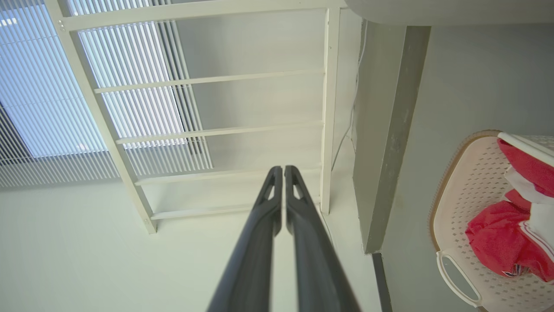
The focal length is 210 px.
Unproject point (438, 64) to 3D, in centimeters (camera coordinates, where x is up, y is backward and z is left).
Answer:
(23.2, -53.5, -41.6)

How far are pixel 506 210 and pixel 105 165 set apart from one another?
1.494m

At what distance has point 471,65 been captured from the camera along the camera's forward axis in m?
0.445

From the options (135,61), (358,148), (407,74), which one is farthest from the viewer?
(358,148)

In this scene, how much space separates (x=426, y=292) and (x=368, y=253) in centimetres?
30.3

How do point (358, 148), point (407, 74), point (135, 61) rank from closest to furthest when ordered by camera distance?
point (407, 74) → point (135, 61) → point (358, 148)

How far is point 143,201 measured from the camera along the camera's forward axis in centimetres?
93.1

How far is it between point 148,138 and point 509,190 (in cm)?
104.3

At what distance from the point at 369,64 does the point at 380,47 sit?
0.294 ft

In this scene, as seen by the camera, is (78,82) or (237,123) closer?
(78,82)

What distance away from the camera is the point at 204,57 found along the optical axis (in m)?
0.888

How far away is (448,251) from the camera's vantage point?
1.358 ft

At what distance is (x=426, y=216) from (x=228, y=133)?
715 millimetres

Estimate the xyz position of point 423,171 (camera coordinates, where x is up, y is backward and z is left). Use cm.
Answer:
(-5.3, -63.7, -44.3)

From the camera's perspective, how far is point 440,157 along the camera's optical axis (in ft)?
1.849

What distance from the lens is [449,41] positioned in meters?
0.493

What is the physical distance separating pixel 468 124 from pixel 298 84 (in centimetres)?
65.1

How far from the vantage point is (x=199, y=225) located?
3.287 feet

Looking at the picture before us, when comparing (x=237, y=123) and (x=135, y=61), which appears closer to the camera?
(x=135, y=61)

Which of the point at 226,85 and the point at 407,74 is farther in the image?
the point at 226,85

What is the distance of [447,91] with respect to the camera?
1.697 feet

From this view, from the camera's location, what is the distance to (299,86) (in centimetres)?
96.8

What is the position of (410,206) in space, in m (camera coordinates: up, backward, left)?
(-0.181, -0.719, -0.455)
